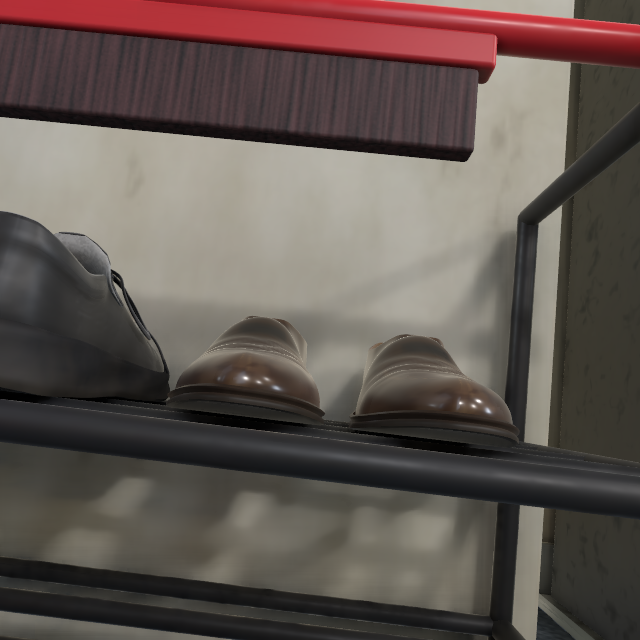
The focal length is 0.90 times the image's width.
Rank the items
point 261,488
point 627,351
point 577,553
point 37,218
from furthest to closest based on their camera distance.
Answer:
point 577,553 > point 627,351 > point 37,218 > point 261,488

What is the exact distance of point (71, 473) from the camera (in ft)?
2.00

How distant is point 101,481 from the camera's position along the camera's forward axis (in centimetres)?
60.9

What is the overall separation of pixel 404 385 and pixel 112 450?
0.17 meters

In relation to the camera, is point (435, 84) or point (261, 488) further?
point (261, 488)

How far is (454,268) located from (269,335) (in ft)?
1.00

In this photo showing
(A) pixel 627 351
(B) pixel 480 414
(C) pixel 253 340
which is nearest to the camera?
(B) pixel 480 414

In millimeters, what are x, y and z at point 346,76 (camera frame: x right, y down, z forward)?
(16, -149, 354)

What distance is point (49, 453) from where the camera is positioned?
612 mm

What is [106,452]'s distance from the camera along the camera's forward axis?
239 millimetres

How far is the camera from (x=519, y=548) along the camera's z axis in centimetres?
60.4

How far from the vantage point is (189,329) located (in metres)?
0.63

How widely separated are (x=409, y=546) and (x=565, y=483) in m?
0.41

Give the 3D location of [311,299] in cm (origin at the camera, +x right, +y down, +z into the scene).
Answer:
(-0.9, -2.3, 64.0)

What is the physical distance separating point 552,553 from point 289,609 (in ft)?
2.05

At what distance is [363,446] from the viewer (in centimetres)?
24.1

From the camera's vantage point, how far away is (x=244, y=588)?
563 millimetres

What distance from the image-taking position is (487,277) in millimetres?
646

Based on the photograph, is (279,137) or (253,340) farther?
(253,340)

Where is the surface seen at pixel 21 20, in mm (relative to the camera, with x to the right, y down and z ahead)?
(-185, -185, 357)

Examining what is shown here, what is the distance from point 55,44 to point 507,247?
485mm

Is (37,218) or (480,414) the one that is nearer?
(480,414)

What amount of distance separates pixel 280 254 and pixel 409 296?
15.1cm
